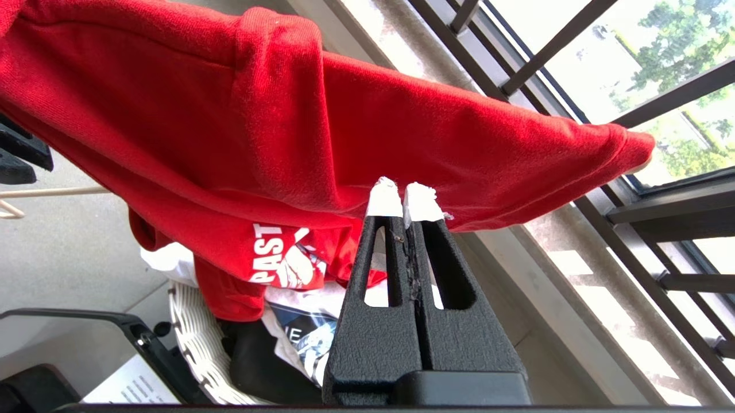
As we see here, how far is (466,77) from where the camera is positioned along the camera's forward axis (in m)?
0.653

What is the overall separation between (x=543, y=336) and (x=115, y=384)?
0.849 meters

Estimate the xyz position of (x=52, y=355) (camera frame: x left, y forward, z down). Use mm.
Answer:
(450, 526, 210)

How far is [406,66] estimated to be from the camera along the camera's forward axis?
0.638 metres

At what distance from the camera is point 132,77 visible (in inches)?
4.86

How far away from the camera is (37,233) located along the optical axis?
0.788m

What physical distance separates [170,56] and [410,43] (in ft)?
1.967

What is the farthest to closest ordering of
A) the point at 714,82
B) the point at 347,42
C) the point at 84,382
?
the point at 347,42 → the point at 84,382 → the point at 714,82

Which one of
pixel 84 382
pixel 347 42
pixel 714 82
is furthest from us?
pixel 347 42

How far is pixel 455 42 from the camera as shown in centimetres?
59.9

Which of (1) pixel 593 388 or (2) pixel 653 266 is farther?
(1) pixel 593 388

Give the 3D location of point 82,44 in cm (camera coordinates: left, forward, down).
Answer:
(8.7, 11.3, -5.0)

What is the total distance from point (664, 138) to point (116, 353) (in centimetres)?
84.9

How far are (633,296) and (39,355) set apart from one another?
91.9 centimetres

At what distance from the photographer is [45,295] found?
30.42 inches

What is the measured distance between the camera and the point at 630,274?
630 mm

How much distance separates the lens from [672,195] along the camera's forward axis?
20.62 inches

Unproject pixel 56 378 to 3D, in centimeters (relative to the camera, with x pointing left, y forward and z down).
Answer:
(43.9, 52.0, 24.1)

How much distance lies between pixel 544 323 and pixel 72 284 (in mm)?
1023

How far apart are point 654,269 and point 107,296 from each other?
1.024m

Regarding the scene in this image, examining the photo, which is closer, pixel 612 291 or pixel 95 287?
pixel 612 291

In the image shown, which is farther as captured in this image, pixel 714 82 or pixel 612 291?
pixel 612 291

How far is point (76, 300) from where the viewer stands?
0.775m
